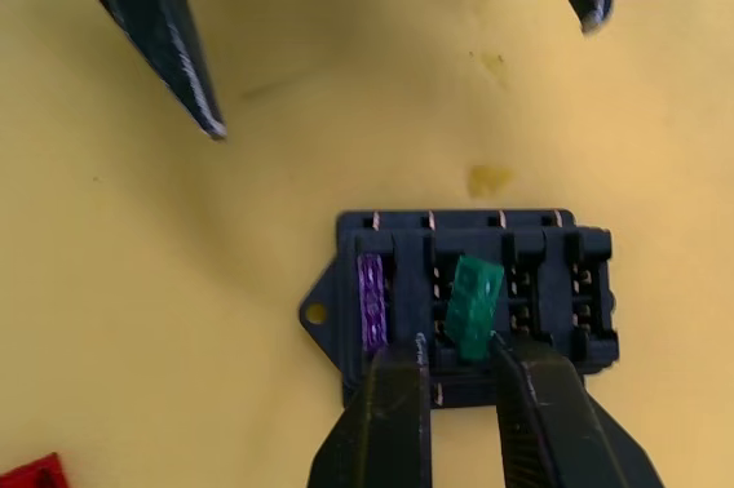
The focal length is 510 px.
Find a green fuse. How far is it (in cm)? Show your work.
Location: (478, 278)
Edges: (461, 358), (482, 261)
Apparent size = sqrt((482 - 461)**2 + (358 - 261)**2) = 99 px
Actual size ~ 2.2 cm
Distance = focal length * actual size / apparent size = 510 * 2.2 / 99 = 11.3 cm
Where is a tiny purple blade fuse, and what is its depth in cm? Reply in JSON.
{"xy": [368, 264], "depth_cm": 11.6}
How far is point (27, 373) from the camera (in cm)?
11.9
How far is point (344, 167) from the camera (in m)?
0.137
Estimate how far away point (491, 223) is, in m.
0.140
